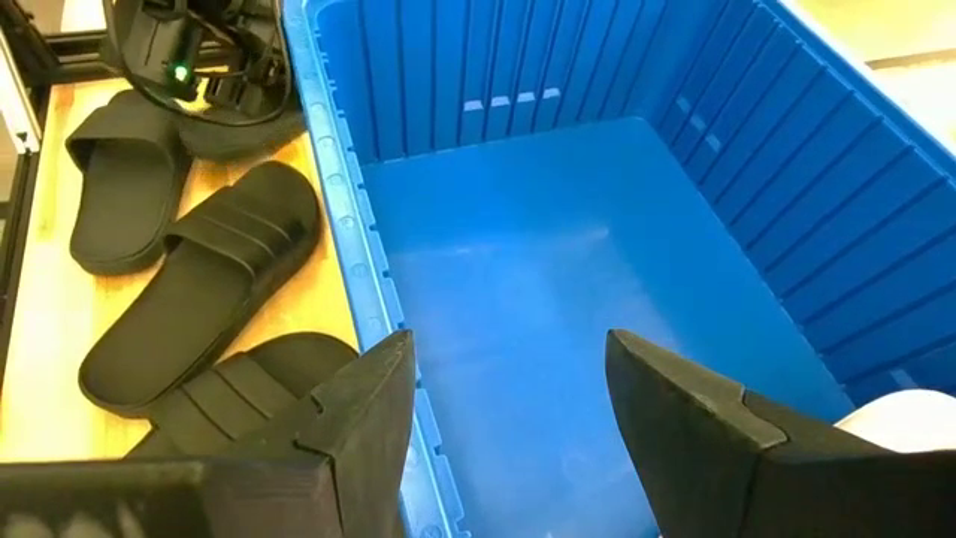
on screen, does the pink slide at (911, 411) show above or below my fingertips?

below

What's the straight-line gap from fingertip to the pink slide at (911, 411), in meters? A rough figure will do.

0.37 metres

